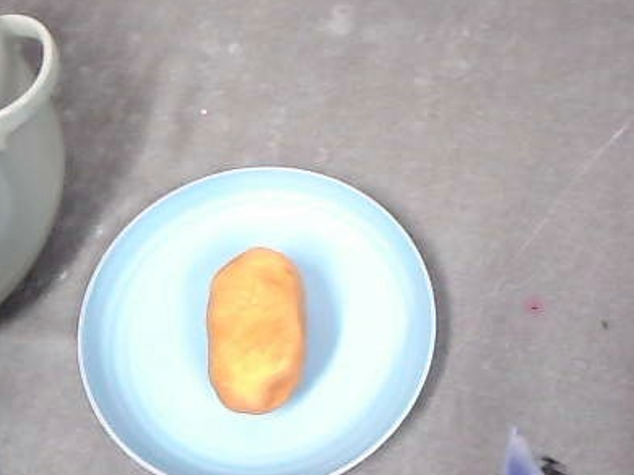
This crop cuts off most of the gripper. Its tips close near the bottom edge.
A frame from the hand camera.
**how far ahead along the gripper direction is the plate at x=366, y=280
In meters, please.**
0.29 m

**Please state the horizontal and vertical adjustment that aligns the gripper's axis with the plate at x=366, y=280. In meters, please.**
Right: 0.06 m, down: 0.06 m

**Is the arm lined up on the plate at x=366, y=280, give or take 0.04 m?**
No

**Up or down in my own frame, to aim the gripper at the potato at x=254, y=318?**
Down

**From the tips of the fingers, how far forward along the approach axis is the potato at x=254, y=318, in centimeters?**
23 cm

